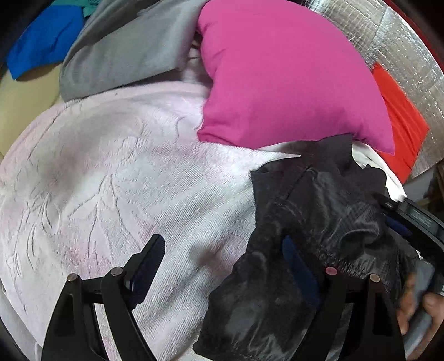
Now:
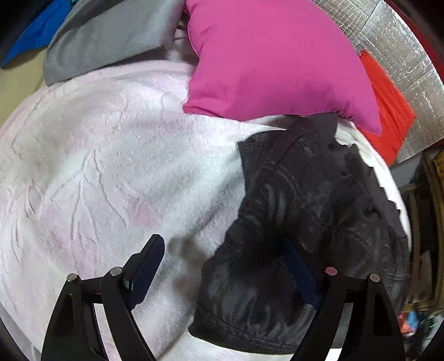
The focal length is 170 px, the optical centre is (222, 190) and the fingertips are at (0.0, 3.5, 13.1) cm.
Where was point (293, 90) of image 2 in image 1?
[306, 116]
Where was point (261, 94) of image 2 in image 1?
[274, 121]
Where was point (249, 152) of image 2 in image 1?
[260, 183]
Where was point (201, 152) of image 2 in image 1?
[214, 182]
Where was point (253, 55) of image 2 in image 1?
[266, 80]
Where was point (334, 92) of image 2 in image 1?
[347, 116]
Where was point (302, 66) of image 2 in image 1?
[315, 90]
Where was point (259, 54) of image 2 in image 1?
[271, 79]
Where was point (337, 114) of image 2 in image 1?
[351, 136]
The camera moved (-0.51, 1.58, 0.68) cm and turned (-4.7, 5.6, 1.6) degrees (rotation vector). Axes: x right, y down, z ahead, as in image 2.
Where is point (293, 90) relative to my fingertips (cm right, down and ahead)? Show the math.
Same point in image 1: (306, 116)
Lens distortion: too large to triangulate
Depth: about 16.9 cm
Right of the camera: about 8.8 cm
Down from the camera: about -12.3 cm
Offset = (right, down, depth) - fingertips = (8.8, -12.3, 16.9) - (0.0, 3.5, 13.1) = (8.8, -15.8, 3.8) cm
Between the fingers? no
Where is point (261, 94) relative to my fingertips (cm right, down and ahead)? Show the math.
Same point in image 1: (274, 121)
Lens distortion: too large to triangulate
Depth: about 17.3 cm
Right of the camera: about 4.6 cm
Down from the camera: about -11.3 cm
Offset = (right, down, depth) - fingertips = (4.6, -11.3, 17.3) - (0.0, 3.5, 13.1) = (4.6, -14.8, 4.2) cm
Between the fingers? no
